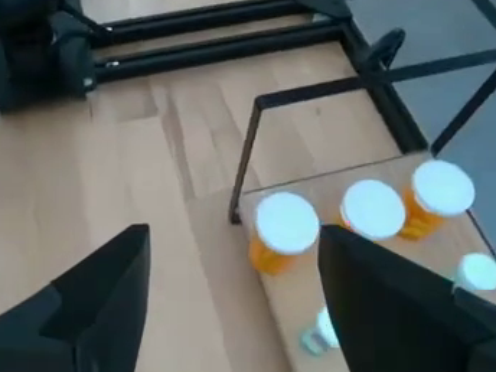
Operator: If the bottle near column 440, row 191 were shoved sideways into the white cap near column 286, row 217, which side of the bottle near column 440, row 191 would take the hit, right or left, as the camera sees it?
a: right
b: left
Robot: b
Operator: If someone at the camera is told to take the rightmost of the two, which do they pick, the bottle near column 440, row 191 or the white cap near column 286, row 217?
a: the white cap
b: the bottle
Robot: b
